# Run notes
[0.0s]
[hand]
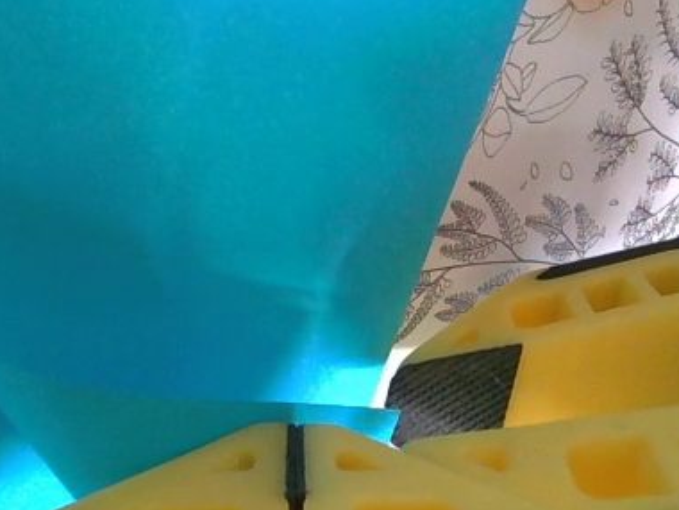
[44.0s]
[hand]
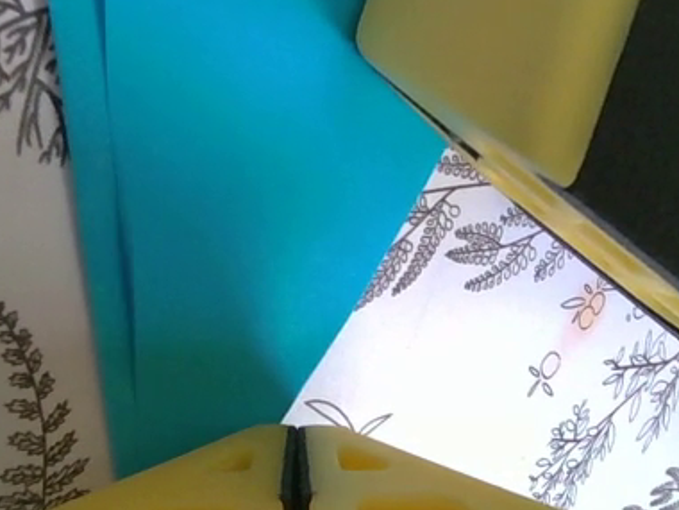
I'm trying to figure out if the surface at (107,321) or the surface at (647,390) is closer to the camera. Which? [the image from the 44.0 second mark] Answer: The surface at (107,321).
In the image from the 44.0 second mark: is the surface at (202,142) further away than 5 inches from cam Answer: No.
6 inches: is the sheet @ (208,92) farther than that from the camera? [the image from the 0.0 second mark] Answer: No.
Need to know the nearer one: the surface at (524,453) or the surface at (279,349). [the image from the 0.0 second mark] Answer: The surface at (524,453).
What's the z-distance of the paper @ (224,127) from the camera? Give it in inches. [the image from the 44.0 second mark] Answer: 3.2 inches.
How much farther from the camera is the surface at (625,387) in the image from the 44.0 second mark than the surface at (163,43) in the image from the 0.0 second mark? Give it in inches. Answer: 3.1 inches.
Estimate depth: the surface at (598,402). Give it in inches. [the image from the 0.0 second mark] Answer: 4.8 inches.
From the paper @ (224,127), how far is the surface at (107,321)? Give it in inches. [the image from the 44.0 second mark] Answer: 1.0 inches.
